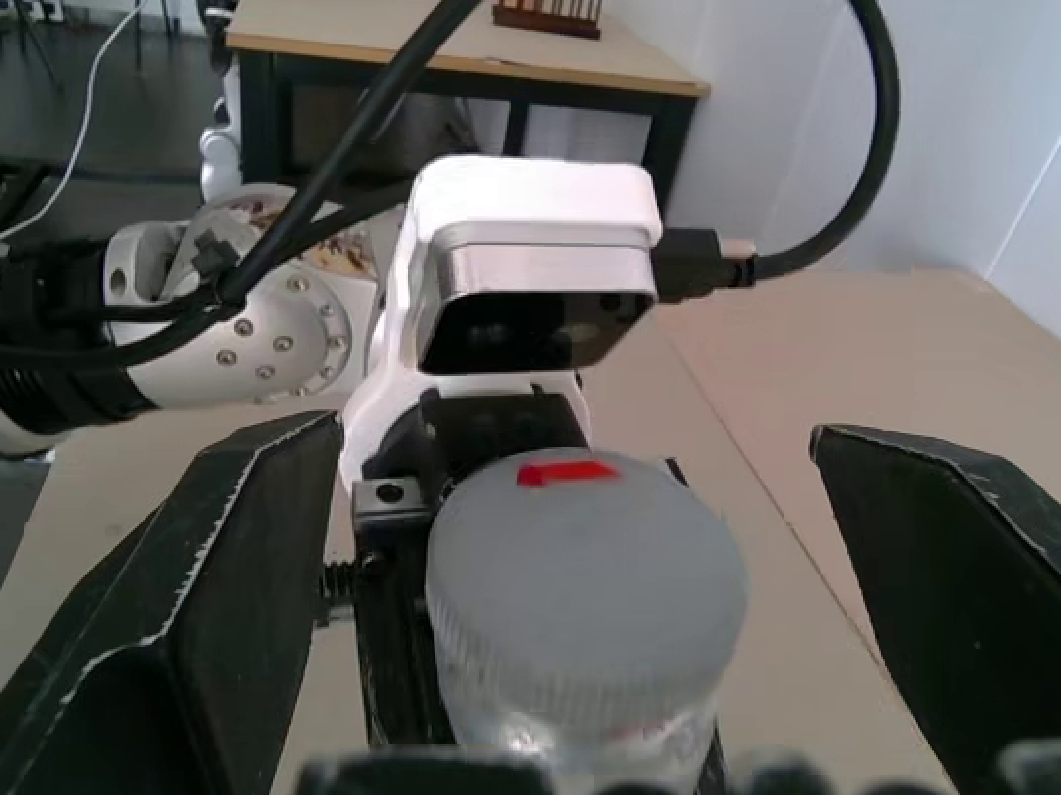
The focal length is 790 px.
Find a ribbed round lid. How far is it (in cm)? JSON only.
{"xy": [584, 586], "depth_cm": 10.5}
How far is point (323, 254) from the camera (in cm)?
23.8
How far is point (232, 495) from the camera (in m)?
0.071
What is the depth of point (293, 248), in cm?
16.6
